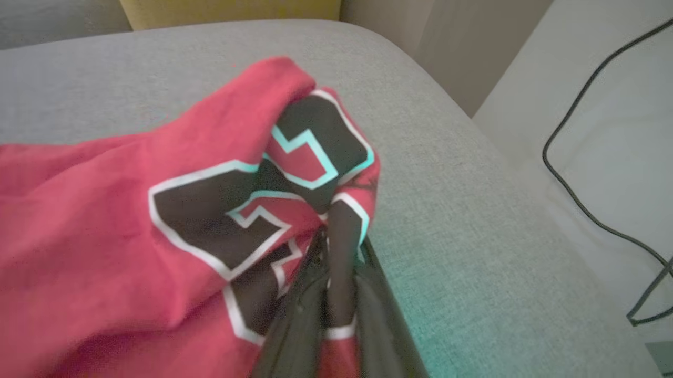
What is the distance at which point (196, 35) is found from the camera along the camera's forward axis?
22.4 centimetres

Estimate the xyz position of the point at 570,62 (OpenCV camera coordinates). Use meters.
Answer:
(0.366, -0.233, 0.387)

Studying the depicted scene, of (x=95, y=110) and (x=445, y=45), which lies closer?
(x=95, y=110)

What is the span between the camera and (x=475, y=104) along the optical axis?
1.713 ft

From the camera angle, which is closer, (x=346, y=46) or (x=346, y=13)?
(x=346, y=46)

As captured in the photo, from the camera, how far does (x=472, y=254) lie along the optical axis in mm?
139

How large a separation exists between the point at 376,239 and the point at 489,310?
63 millimetres

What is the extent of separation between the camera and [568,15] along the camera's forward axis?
0.367 metres

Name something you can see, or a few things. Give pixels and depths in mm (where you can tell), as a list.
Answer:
- sofa seat (420, 284): 125 mm
- garment (105, 237)

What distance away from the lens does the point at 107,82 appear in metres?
0.172

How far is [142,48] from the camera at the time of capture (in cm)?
20.3

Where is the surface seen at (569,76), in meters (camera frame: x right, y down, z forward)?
(0.369, -0.214, 0.395)

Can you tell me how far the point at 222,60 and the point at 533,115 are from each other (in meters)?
0.519

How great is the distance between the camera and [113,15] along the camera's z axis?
34.8 centimetres

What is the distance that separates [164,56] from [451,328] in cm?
26.8

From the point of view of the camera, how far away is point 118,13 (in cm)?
35.2

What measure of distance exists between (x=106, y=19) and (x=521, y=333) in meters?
0.569
